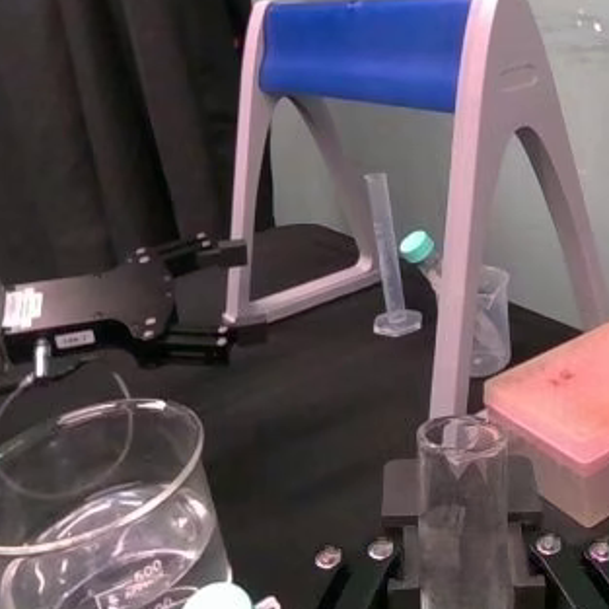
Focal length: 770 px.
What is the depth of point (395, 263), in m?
0.636
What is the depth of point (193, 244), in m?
0.533
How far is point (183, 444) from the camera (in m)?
0.323
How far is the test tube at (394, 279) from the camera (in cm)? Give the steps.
True span ~ 11.5 cm
Endpoints: (390, 202), (398, 336)
Span in pixels = sqrt((398 - 390)**2 + (336 - 202)**2) = 134 px
Depth = focal length * true span / span in pixels = 770 * 11.5 / 134 = 66.1 cm
